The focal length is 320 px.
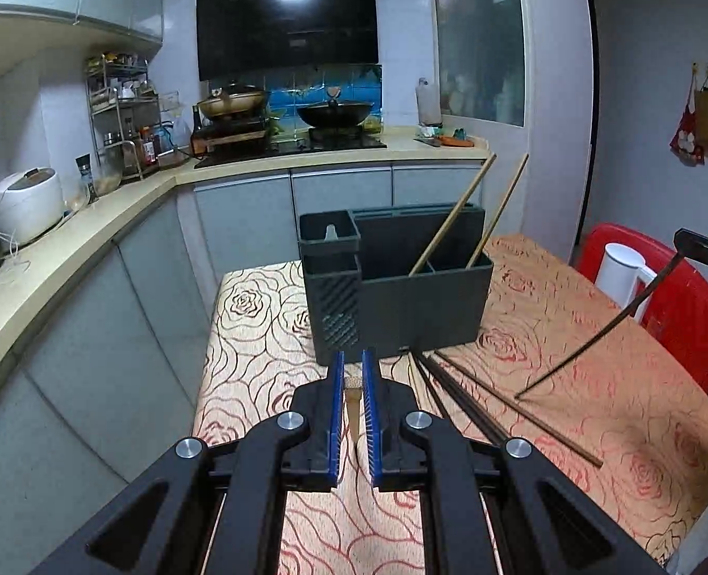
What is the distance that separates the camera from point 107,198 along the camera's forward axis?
868 millimetres

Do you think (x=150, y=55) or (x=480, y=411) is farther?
(x=150, y=55)

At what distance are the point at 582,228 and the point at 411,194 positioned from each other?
5.985ft

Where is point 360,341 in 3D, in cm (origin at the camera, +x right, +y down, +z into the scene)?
(0.7, 6.1, 36.1)

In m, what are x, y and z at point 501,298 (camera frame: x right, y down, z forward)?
(0.232, 0.018, 0.473)

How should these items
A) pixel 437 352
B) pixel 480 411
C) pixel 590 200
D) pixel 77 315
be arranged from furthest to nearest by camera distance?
pixel 590 200, pixel 77 315, pixel 437 352, pixel 480 411

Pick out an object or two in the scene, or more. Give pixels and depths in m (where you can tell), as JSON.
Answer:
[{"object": "dark grey utensil holder", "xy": [401, 294], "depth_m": 0.333}, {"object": "light wooden chopstick", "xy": [352, 406]}]

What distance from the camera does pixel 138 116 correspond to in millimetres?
1101

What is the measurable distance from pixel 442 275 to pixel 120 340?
2.415 feet

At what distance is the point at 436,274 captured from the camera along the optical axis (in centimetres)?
32.6

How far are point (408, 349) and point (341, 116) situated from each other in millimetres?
1061

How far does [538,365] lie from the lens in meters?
0.350

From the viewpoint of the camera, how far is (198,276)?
1221 mm

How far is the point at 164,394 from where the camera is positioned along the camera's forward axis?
80.4 centimetres

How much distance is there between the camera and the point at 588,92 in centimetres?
74.2

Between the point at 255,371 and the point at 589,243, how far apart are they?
1019 mm

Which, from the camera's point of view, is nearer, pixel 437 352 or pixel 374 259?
pixel 374 259

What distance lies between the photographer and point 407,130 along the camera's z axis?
5.040 ft
